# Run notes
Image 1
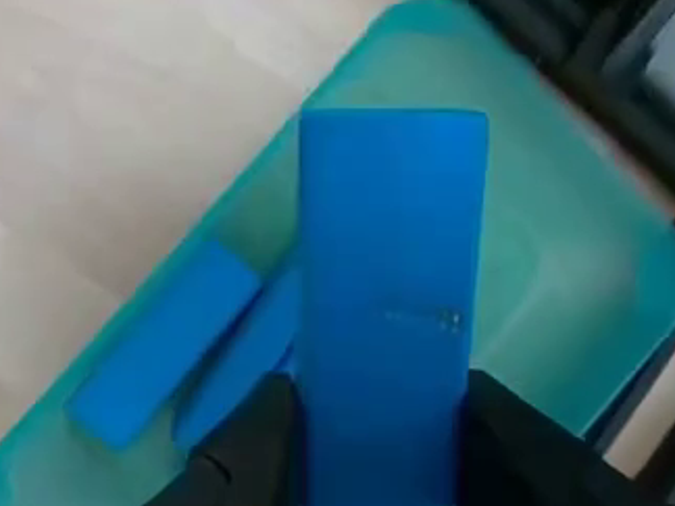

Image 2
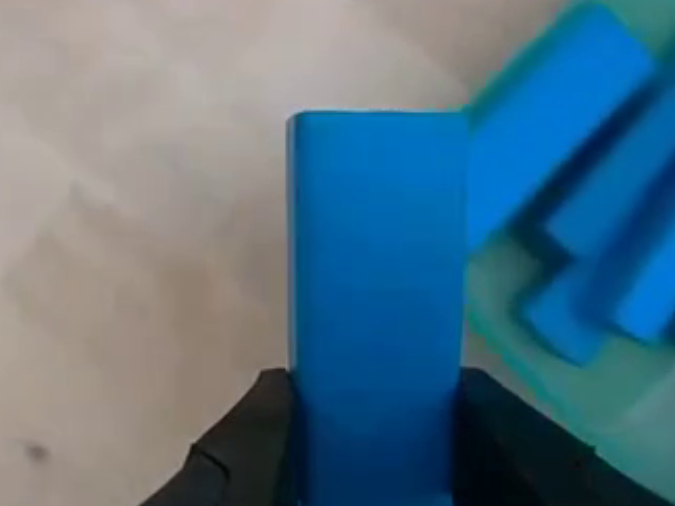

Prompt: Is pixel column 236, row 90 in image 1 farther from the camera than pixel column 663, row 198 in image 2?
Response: Yes

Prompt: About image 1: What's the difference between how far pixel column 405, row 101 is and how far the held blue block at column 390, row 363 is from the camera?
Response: About 165 mm

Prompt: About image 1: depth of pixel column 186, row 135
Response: About 231 mm

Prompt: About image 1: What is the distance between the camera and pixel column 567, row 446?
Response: About 78 mm

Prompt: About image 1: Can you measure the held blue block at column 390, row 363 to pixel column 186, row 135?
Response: About 170 mm

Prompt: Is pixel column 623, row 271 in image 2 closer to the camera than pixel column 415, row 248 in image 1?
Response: No

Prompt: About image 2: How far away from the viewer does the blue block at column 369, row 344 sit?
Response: About 89 mm

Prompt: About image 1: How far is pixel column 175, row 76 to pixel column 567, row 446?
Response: About 190 mm

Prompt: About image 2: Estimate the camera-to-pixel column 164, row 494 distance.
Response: About 64 mm

